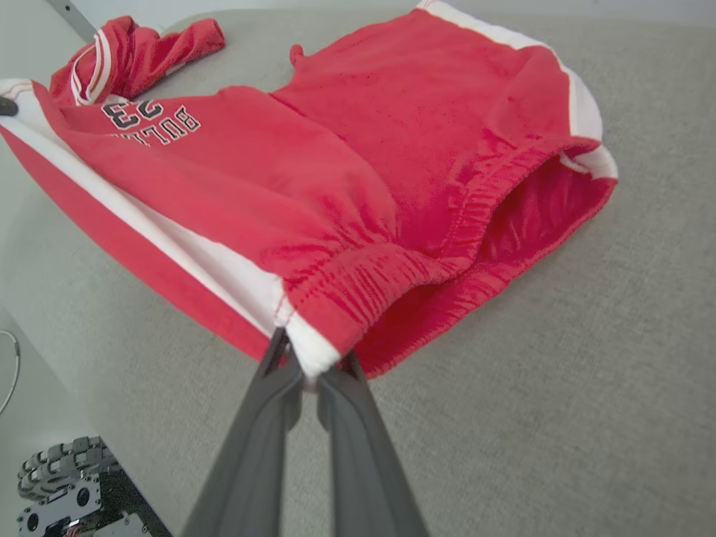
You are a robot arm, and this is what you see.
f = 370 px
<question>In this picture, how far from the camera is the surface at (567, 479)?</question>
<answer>Approximately 16.7cm.</answer>
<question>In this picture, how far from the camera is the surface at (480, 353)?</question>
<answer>Approximately 19.3cm.</answer>
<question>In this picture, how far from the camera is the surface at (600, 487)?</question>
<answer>Approximately 16.3cm.</answer>
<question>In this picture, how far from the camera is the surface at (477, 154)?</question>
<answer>Approximately 21.3cm.</answer>
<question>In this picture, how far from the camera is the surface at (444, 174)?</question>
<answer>Approximately 22.4cm.</answer>
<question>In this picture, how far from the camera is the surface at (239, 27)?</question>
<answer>Approximately 41.4cm.</answer>
